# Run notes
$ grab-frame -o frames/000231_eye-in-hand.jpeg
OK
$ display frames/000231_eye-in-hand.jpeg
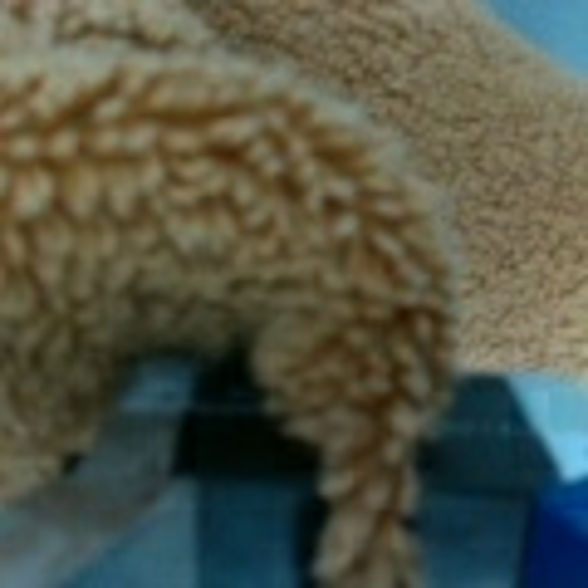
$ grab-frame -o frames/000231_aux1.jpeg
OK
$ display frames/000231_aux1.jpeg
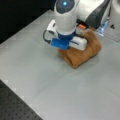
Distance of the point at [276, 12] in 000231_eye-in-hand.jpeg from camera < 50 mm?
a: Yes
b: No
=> b: No
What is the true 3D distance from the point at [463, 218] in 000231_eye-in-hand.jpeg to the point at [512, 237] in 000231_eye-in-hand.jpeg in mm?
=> 10 mm
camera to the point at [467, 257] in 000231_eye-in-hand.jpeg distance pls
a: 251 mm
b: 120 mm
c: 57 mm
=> b: 120 mm
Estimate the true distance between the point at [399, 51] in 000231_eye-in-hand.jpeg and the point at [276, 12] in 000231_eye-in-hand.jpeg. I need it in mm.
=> 18 mm
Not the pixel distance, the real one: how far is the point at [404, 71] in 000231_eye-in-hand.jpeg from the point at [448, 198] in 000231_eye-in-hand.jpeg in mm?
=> 20 mm
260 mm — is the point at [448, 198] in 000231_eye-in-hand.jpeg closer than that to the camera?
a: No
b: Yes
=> b: Yes
